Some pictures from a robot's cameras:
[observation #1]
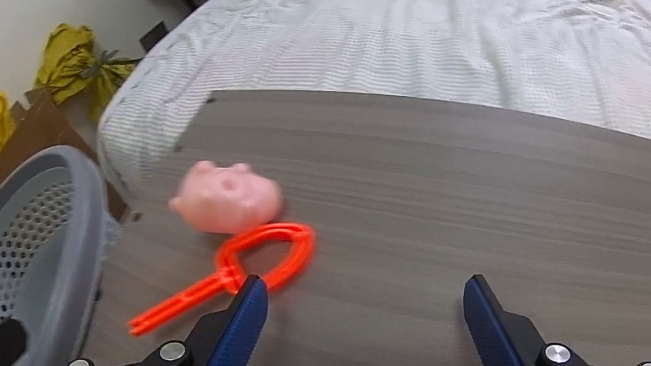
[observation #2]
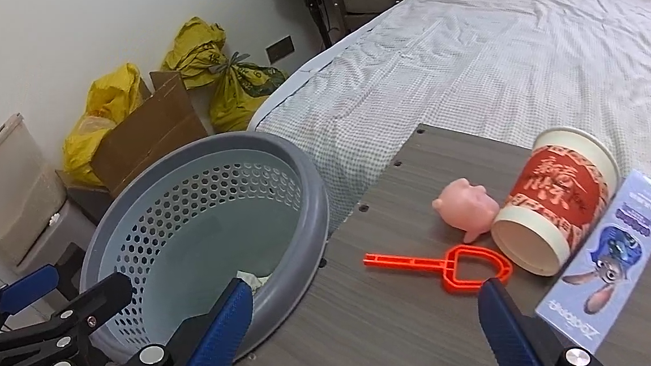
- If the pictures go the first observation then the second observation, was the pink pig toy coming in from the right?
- no
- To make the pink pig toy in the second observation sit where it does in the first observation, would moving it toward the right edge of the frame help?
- no
